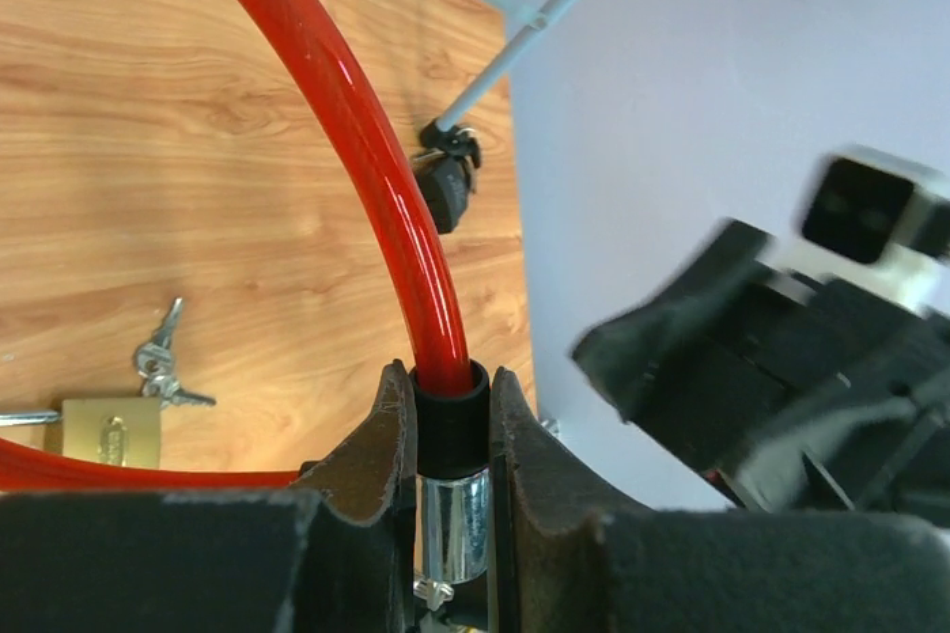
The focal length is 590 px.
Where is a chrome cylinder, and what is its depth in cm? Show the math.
Pixel: (455, 497)
Edges: (455, 480), (455, 584)
Span in the image = 584 - 480 = 104 px
Real span ≈ 2.2 cm
Depth = focal length * real span / span in the image = 590 * 2.2 / 104 = 12.5 cm
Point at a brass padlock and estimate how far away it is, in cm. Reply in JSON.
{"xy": [108, 432], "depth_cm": 26.4}
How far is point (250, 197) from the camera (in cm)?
35.5
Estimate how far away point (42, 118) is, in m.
0.26
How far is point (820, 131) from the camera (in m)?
0.60
